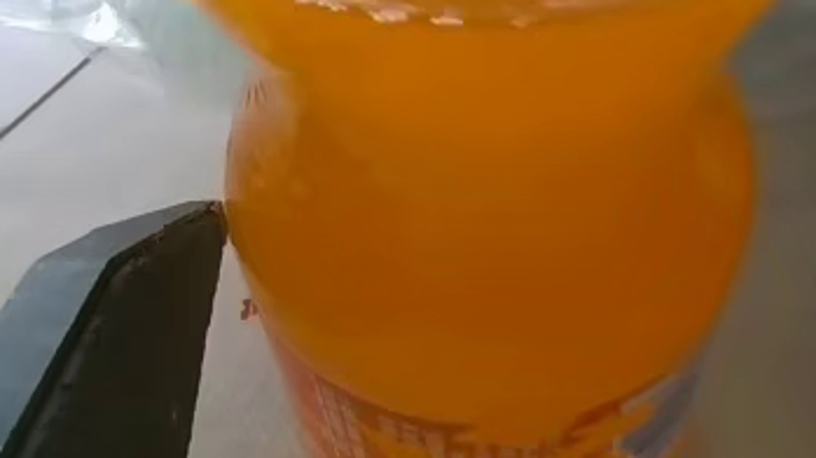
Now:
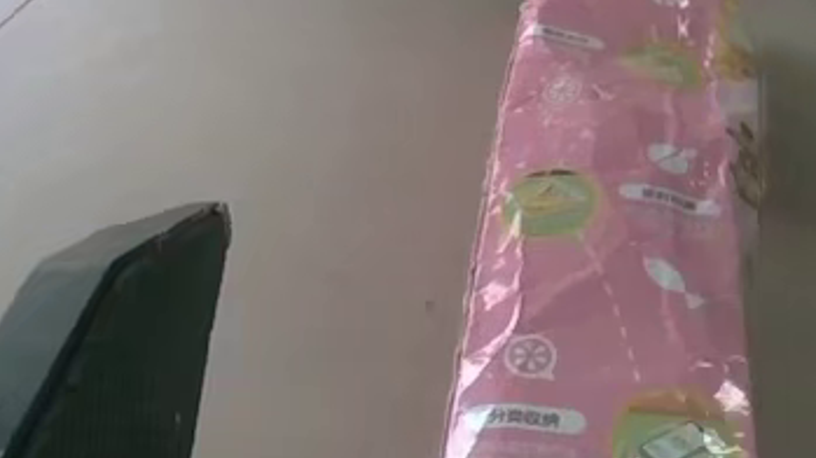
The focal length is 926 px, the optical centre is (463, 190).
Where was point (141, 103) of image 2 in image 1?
hidden
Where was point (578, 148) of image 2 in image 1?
out of view
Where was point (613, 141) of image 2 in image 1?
out of view
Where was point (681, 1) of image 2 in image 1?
out of view
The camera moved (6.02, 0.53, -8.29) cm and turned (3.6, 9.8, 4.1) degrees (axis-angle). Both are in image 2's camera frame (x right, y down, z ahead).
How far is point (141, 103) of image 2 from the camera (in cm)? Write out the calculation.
Match in image 1: hidden, so can't triangulate
Estimated depth ≈ 28.9 cm
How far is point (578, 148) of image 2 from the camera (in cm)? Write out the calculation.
Match in image 1: out of view, so can't triangulate
Estimated depth ≈ 20.7 cm
